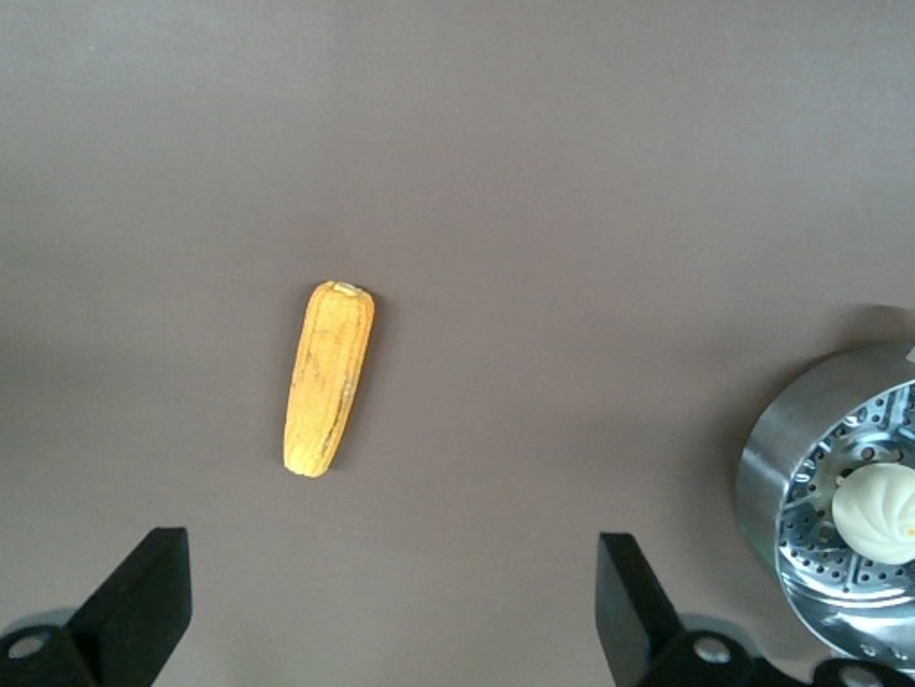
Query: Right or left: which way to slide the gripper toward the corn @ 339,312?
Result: left
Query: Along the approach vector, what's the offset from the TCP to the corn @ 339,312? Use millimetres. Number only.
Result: 347
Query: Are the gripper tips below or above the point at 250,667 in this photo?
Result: above
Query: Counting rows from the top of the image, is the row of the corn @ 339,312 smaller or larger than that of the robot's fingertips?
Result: smaller
